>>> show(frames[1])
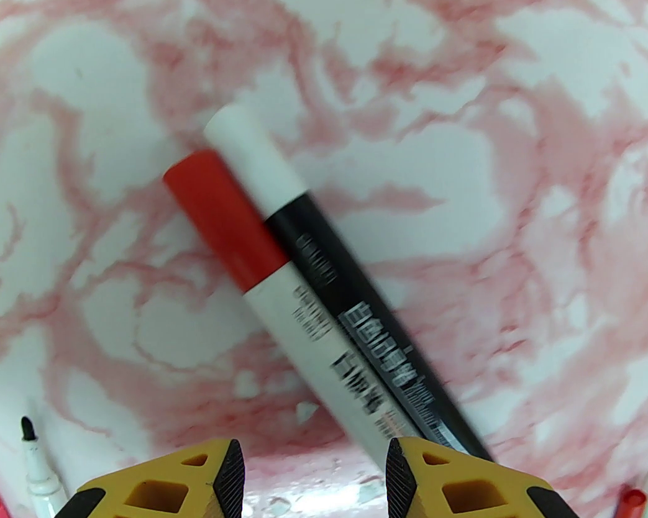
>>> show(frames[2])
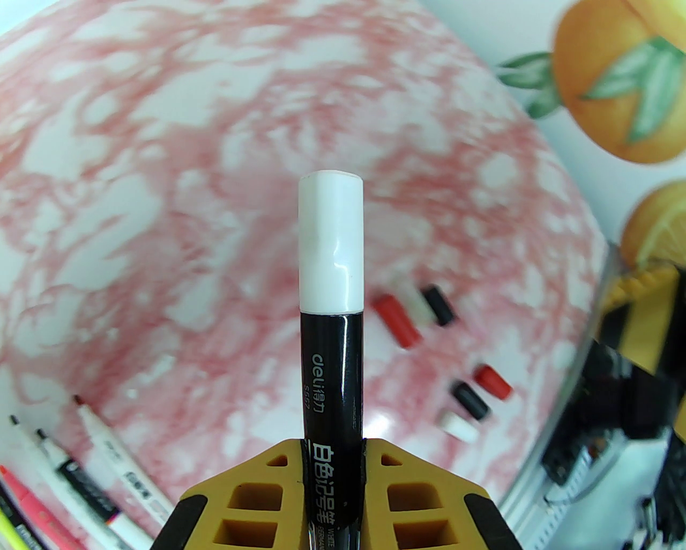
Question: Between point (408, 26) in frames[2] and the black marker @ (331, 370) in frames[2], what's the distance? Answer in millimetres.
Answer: approximately 472 mm

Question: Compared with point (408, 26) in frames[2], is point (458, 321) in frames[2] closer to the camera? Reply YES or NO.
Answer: YES

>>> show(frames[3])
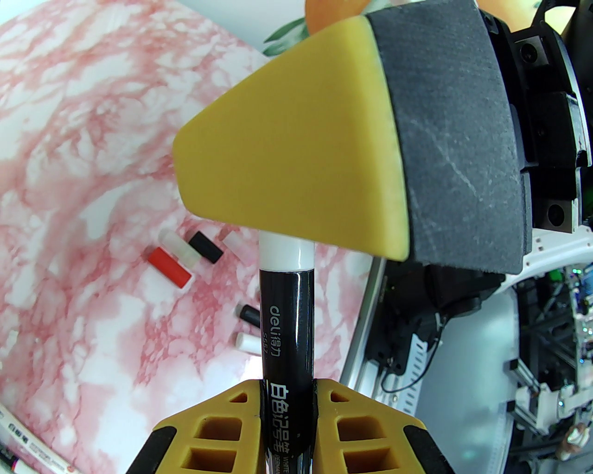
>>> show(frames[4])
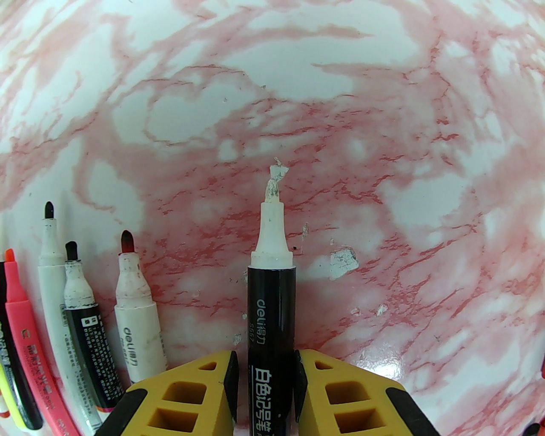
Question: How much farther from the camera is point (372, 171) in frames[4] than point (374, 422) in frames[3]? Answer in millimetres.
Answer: 27 mm

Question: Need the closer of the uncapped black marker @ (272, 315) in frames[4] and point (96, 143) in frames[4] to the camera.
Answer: the uncapped black marker @ (272, 315) in frames[4]

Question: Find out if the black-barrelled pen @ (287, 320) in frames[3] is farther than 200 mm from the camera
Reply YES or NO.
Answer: NO

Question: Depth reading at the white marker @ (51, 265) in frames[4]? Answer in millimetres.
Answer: approximately 89 mm

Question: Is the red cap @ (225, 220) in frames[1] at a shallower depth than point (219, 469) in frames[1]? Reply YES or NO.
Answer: NO

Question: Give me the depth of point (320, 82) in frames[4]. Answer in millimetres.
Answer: approximately 98 mm

